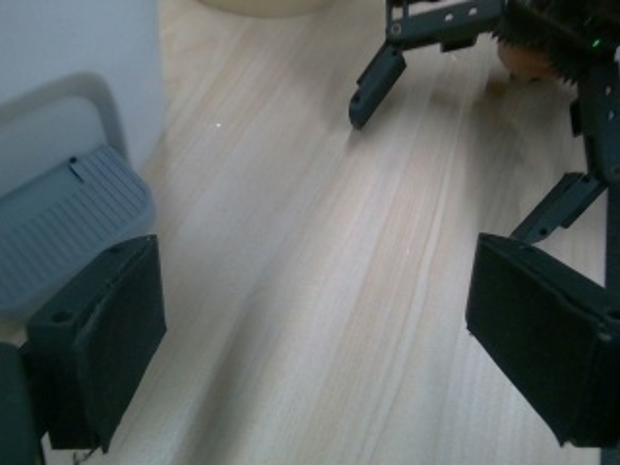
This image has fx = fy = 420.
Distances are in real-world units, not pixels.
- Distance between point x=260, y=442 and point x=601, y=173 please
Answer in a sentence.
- I'd say 174mm.
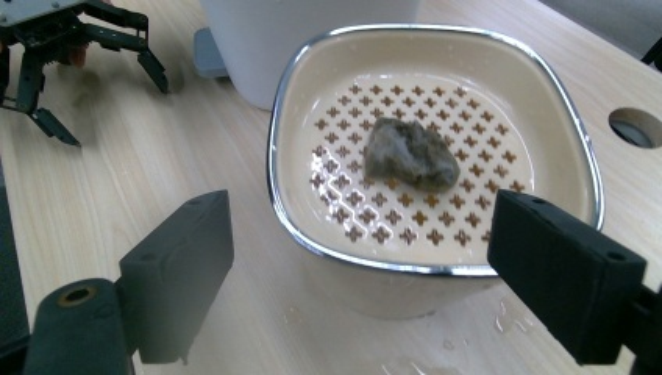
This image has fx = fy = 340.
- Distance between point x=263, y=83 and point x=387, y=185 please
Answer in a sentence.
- I'd say 179mm.
